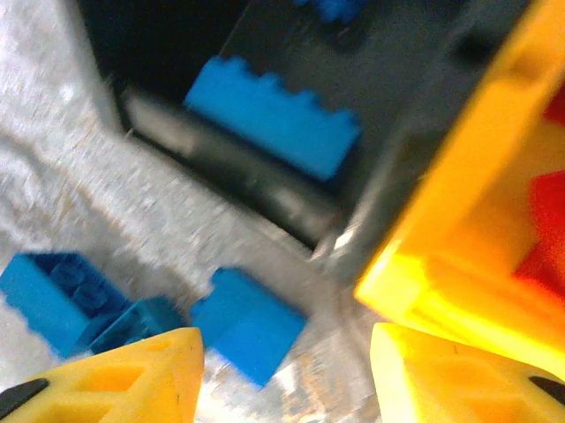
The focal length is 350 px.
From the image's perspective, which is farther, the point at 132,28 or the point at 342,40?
the point at 342,40

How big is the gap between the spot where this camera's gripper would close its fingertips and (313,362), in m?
0.056

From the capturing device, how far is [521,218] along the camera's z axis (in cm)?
12.5

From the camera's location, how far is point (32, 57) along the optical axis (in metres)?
0.197

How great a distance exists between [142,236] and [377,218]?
0.407 feet

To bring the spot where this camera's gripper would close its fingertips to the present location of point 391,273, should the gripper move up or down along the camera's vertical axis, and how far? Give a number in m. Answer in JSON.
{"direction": "up", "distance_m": 0.019}

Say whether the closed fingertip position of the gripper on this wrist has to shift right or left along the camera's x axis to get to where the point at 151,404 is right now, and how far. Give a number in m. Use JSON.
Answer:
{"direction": "left", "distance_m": 0.024}

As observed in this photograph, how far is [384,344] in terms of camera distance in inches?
3.27

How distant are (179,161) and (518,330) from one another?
116 millimetres

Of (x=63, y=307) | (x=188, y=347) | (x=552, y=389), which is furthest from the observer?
(x=63, y=307)

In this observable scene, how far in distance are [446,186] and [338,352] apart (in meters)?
0.094

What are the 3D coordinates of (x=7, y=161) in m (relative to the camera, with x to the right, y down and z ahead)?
(-0.156, -0.028, 0.193)

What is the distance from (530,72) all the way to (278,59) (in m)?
0.115

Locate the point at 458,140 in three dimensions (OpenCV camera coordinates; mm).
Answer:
(33, -13, 65)

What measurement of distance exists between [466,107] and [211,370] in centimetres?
14.2

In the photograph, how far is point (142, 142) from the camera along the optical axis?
0.434ft

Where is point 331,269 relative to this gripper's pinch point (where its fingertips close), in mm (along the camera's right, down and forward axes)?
(14, -18, 14)

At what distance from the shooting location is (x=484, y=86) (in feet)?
0.205

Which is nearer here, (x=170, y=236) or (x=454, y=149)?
(x=454, y=149)

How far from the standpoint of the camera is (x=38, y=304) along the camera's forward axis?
0.457 feet

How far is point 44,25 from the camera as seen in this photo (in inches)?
7.78

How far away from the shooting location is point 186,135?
11.8 centimetres

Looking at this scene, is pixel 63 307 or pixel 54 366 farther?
pixel 54 366

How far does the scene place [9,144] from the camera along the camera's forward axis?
0.194 m

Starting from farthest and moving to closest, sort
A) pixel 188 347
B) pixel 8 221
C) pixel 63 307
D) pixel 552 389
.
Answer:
1. pixel 8 221
2. pixel 63 307
3. pixel 188 347
4. pixel 552 389

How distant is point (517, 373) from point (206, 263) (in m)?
0.123

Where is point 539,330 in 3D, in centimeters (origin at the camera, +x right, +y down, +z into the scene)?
(6.5, 3.0, 8.6)
